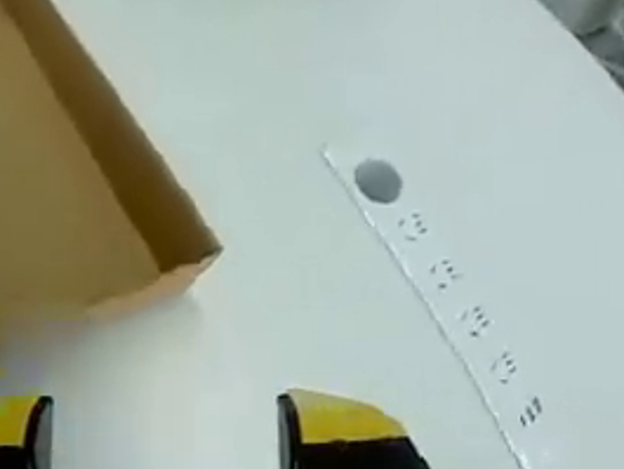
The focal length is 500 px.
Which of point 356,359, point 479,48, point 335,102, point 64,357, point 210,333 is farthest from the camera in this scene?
point 479,48

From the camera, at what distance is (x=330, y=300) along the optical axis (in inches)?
12.36

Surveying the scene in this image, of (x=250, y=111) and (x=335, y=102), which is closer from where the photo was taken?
(x=250, y=111)

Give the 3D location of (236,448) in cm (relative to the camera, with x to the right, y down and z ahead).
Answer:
(-3.4, 11.6, 24.9)

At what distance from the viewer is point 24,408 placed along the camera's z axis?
0.09 meters

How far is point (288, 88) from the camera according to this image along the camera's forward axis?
1.310ft

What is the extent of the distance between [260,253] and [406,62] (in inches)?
10.96

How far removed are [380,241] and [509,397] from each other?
15.0cm

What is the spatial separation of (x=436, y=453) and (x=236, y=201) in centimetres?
21.2

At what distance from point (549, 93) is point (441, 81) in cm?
19.3

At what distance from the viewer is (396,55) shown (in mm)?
480

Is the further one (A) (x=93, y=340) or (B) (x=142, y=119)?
(B) (x=142, y=119)

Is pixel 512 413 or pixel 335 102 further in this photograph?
pixel 335 102

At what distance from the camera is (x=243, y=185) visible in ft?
1.10

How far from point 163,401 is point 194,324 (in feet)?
0.16

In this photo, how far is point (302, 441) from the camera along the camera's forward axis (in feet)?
0.30

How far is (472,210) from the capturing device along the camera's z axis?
400 millimetres

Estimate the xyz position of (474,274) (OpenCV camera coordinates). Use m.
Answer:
(0.126, 0.032, 0.367)

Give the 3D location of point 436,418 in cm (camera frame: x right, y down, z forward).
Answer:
(8.6, 11.6, 29.9)

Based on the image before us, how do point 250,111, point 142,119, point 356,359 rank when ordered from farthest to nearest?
point 250,111 > point 142,119 > point 356,359

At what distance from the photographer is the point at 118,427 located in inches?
9.10

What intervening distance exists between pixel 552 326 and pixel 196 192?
0.990 ft

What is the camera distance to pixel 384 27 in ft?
1.65
